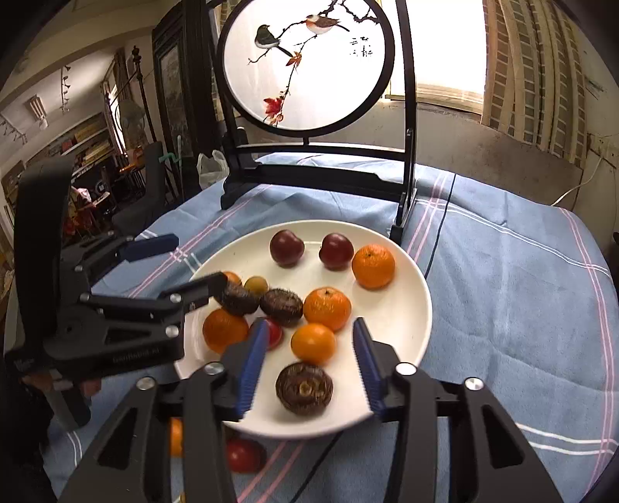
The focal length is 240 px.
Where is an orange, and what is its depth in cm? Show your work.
Position in the image: (327, 306)
Endpoints: (305, 299), (350, 315)
Apparent size = √((350 − 305)² + (315 − 299)²) = 48 px
True size ≈ 4.2 cm
Distance = focal length × true size ÷ apparent size = 240 × 4.2 ÷ 48 = 21.0 cm
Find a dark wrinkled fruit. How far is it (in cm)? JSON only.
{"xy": [304, 386], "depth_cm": 15.5}
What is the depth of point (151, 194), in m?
1.662
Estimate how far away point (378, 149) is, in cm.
30.6
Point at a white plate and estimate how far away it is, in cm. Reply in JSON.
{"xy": [396, 313], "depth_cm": 21.7}
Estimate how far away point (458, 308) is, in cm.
21.9
